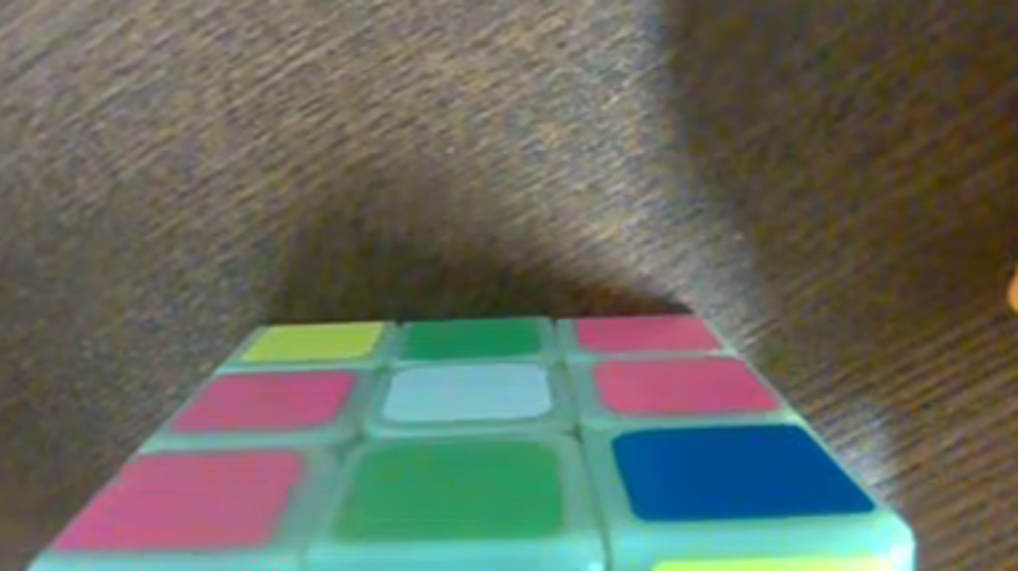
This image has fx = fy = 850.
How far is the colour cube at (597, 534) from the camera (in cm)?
5.6
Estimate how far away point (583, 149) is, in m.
0.102
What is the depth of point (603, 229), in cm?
10.4
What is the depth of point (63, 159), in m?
0.105
